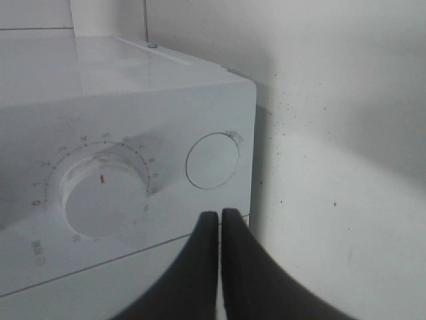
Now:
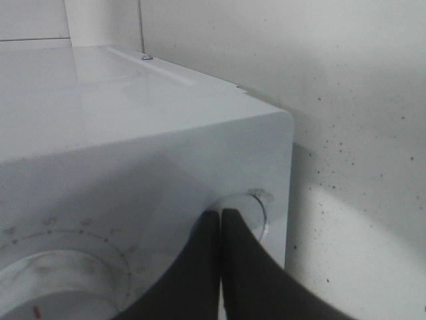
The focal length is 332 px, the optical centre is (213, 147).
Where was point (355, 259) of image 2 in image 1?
[295, 180]
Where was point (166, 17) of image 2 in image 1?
[168, 14]
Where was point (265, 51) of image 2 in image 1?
[243, 42]
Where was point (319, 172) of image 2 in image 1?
[275, 125]
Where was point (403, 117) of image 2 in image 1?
[320, 83]
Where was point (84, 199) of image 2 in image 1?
[125, 124]
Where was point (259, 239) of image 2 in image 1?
[234, 168]
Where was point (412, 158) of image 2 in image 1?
[325, 108]
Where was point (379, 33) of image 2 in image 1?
[309, 30]
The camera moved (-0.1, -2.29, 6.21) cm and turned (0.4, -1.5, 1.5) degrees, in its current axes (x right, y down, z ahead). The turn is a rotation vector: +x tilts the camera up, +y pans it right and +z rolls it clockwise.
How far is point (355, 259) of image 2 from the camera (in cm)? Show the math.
In image 1: (295, 180)
Lens distortion: small
Without the rotation = (295, 180) rotated by (-0.4, 1.5, -1.5) degrees = (305, 180)
Parallax in y = 180 - 259 = -79 px
Pixels from centre = 180 - 147 = 33 px
Depth = (focal length * move down - pixels from centre * move ahead) / parallax = (332 * (-2.29) - 33 * 6.21) / (-79) = (-760.28 - 204.93) / (-79) = -965.21 / (-79) = 12.2 cm
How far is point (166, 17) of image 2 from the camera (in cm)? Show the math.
In image 1: (168, 14)
Lens distortion: small
Without the rotation = (168, 14) rotated by (-0.4, 1.5, -1.5) degrees = (174, 18)
Parallax in x = 174 - 166 = 8 px, too small to triangulate
Depth by eye ~ 27.0 cm
